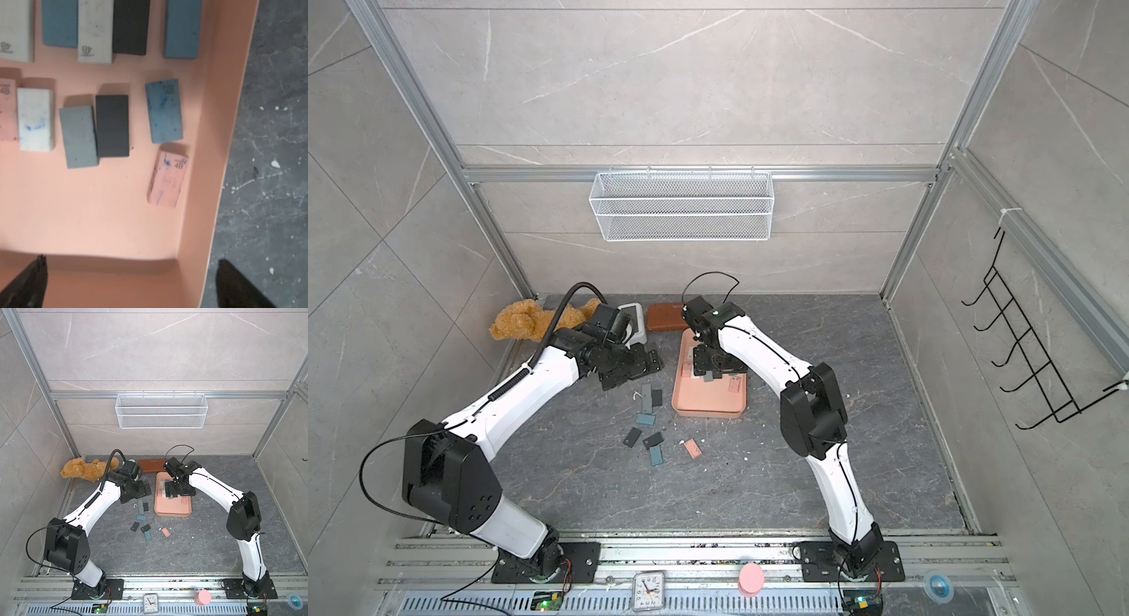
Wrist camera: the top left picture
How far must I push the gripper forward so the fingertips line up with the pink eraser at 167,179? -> roughly 0.081 meters
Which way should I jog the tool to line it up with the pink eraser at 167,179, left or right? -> right
